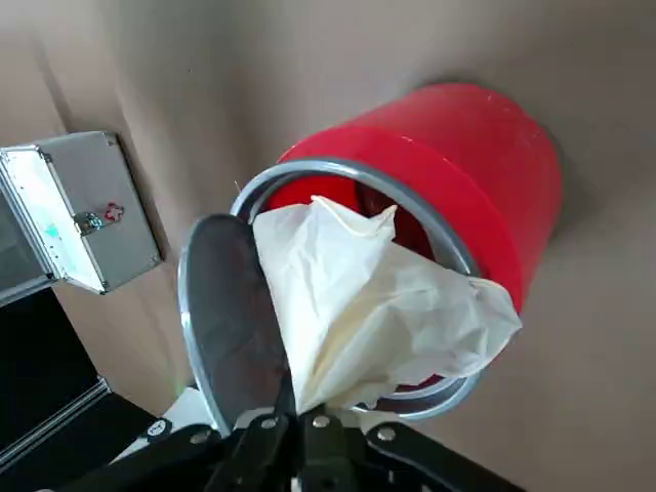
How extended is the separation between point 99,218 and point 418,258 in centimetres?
61.5

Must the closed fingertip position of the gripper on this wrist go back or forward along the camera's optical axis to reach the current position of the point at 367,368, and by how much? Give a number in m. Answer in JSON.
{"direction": "back", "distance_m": 0.018}

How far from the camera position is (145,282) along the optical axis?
2.692 feet

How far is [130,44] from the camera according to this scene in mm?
528

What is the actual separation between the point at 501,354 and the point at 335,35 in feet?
1.183

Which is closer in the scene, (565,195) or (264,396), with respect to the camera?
(264,396)

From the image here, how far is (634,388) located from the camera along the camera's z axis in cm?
35.6

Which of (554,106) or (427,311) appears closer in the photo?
(427,311)

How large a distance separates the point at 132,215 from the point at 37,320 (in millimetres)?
834

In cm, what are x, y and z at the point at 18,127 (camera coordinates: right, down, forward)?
(-65.2, -25.3, 82.8)

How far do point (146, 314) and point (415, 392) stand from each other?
811mm

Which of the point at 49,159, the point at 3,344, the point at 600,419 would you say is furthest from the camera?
the point at 3,344

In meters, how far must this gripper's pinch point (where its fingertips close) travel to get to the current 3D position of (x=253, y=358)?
0.044

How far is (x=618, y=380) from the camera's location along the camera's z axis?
0.361 meters

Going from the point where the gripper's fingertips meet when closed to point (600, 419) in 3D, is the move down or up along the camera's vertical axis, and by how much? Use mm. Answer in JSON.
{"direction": "down", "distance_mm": 115}

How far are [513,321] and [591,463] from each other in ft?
1.271

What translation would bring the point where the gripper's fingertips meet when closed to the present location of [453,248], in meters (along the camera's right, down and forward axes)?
(0.060, -0.054, 0.010)

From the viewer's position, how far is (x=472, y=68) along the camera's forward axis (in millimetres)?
317

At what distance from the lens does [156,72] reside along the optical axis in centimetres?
52.3

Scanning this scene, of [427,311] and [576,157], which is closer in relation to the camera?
[427,311]

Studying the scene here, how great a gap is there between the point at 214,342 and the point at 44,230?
0.687 meters

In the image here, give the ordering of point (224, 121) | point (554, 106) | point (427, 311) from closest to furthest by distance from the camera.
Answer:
1. point (427, 311)
2. point (554, 106)
3. point (224, 121)

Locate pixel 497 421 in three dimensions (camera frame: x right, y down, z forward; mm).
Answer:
(197, 204, 461)

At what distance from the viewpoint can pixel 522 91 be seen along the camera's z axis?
0.305 meters

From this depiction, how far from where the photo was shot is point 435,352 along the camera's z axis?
0.149 meters

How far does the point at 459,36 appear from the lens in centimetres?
31.2

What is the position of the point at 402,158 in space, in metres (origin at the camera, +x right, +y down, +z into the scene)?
(0.034, -0.041, 0.184)
